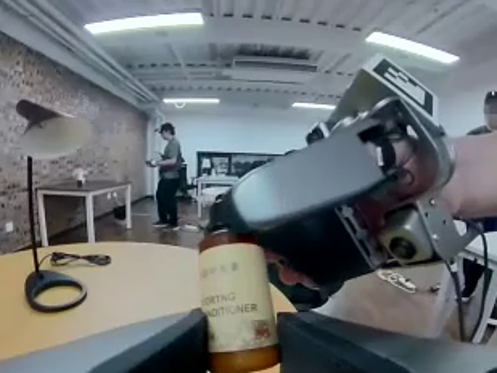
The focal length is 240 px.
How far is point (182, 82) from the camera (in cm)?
483.0
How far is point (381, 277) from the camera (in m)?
2.275
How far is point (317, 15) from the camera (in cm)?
266.0
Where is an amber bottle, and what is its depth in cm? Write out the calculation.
Location: (238, 307)
Endpoints: (202, 307), (272, 297)
Size in pixels = √((272 − 202)² + (307 − 297)²) = 71 px
True size ≈ 3.0 cm
Depth = focal length × true size ÷ size in pixels = 240 × 3.0 ÷ 71 = 10.1 cm
